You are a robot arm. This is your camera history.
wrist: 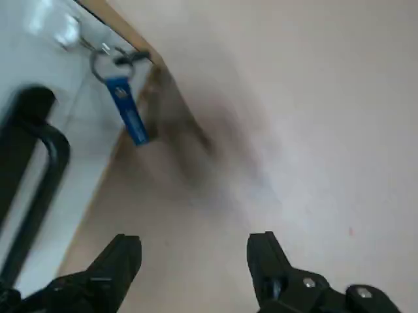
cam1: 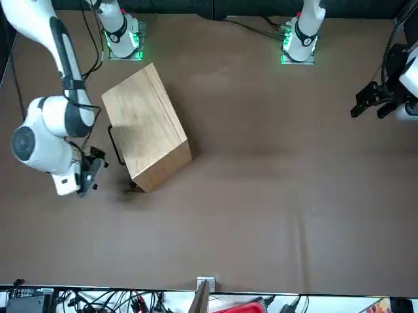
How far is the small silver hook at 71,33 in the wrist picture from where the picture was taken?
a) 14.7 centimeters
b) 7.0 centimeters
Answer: a
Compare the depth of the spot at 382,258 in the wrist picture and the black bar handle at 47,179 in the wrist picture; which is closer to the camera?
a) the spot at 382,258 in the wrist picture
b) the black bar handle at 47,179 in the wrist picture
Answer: b
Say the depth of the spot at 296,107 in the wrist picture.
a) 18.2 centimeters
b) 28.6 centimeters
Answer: b
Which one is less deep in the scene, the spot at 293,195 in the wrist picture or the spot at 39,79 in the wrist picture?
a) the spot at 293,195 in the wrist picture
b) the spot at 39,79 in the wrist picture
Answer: b
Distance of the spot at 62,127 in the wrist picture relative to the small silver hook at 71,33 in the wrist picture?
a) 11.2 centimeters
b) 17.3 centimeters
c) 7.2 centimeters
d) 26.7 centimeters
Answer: c
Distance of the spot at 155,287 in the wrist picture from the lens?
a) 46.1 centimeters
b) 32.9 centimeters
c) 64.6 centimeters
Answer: b
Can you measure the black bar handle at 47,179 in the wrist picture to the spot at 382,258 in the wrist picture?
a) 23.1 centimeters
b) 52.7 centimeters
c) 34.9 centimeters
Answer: c
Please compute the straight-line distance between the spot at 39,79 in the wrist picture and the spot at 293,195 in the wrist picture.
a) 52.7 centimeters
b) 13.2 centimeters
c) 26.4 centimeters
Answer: c
